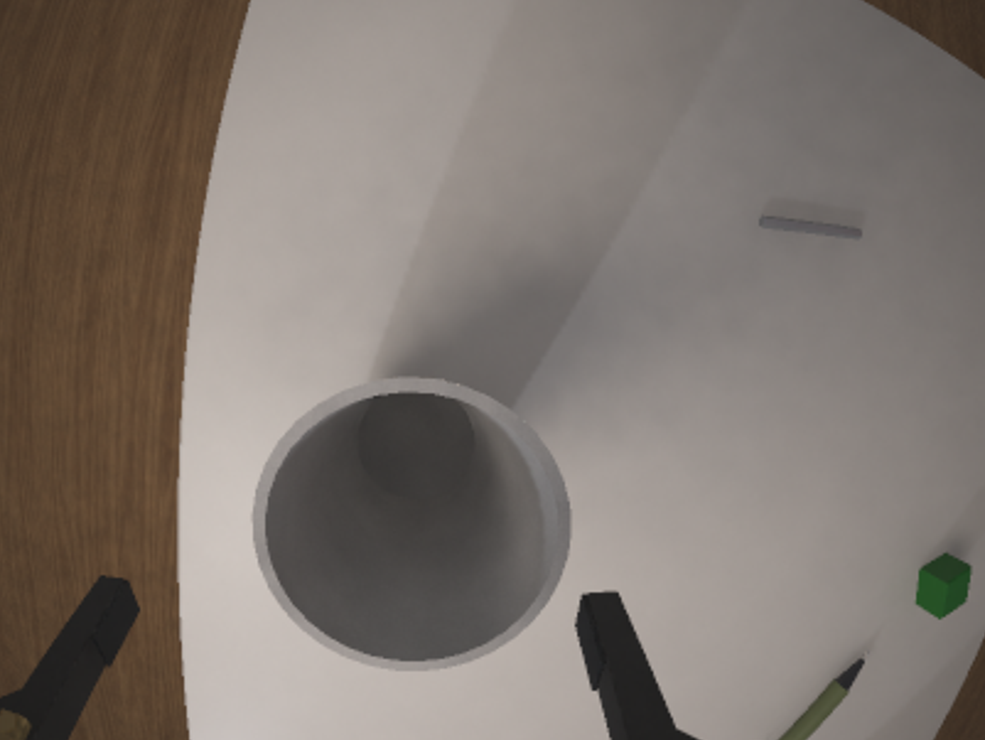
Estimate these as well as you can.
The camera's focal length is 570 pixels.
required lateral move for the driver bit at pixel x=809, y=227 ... Right.
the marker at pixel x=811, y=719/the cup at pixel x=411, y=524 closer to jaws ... The cup.
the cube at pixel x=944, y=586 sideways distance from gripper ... Right by 291 millimetres.
